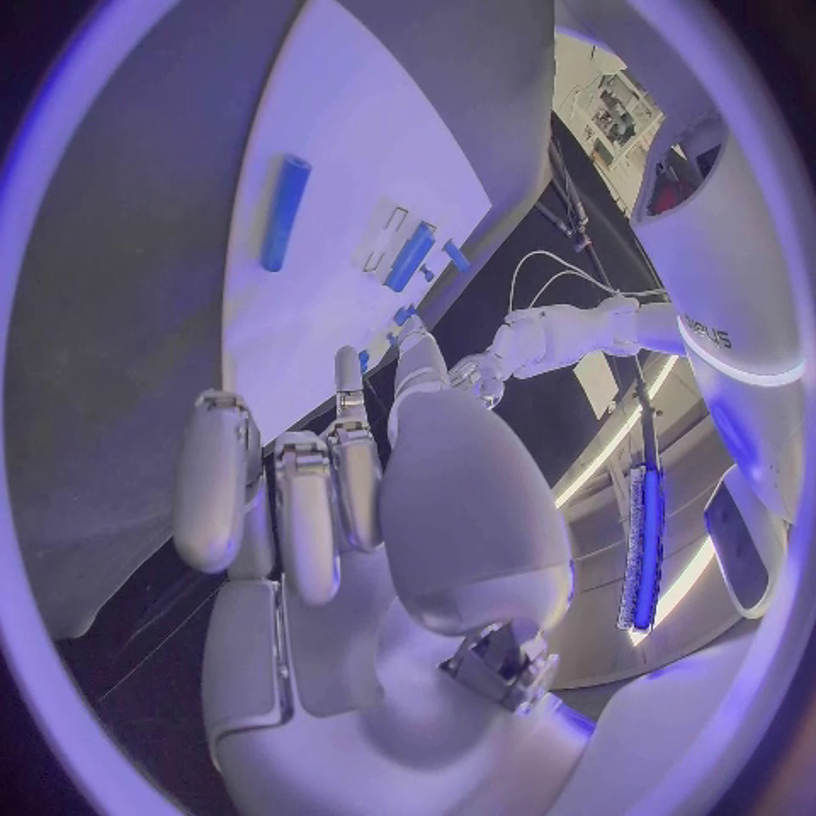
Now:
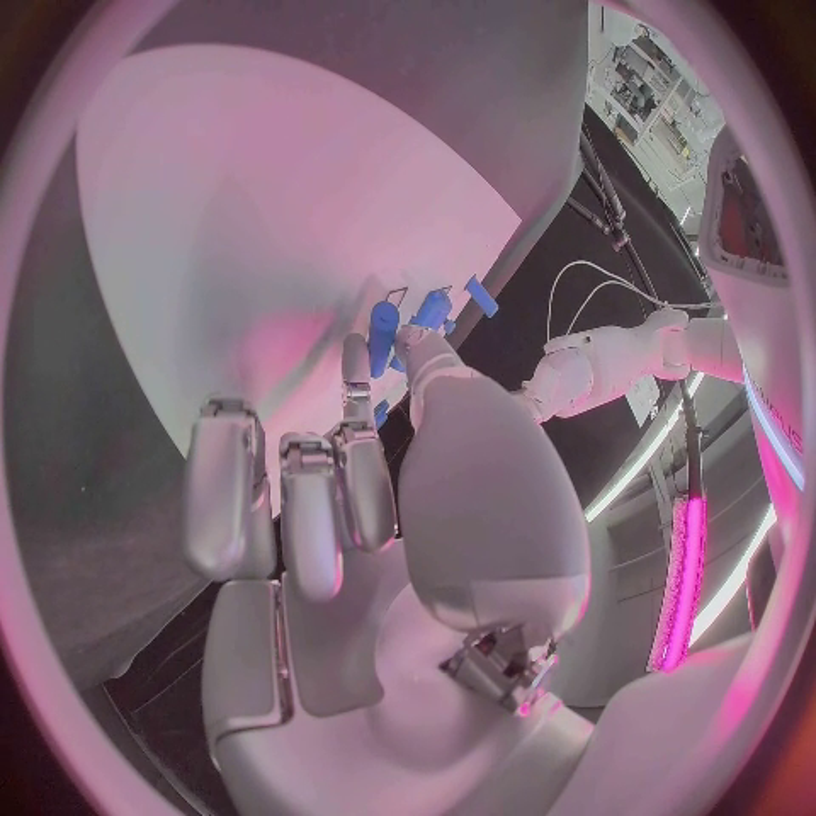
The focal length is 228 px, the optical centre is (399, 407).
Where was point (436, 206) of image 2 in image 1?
[434, 166]
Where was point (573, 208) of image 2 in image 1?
[541, 212]
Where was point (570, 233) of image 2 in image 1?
[536, 234]
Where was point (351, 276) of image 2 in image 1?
[380, 192]
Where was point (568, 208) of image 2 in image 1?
[536, 212]
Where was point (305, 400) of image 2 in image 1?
[322, 292]
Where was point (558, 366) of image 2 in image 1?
[516, 333]
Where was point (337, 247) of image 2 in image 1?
[379, 166]
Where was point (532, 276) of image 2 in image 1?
[501, 268]
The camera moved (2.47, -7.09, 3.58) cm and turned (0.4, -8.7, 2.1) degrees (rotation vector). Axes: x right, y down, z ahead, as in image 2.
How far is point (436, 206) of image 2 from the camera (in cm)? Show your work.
Match in image 1: (434, 166)
Lens distortion: too large to triangulate
Estimated depth ≈ 10.4 cm
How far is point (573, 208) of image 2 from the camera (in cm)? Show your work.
Match in image 1: (541, 212)
Lens distortion: too large to triangulate
Estimated depth ≈ 46.1 cm
